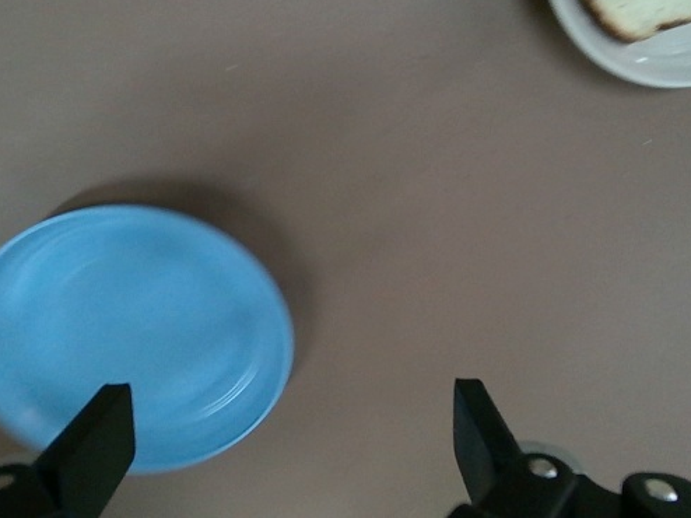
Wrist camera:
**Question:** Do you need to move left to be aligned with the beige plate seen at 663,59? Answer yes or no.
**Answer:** no

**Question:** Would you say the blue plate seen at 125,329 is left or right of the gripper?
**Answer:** left

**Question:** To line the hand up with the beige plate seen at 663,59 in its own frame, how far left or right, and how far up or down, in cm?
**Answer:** 20.9 cm to the right, 12.5 cm up

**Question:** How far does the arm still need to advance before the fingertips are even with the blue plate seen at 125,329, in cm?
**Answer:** 18.5 cm

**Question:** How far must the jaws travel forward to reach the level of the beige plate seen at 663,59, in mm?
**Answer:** 169 mm

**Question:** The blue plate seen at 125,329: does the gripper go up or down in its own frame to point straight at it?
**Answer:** down

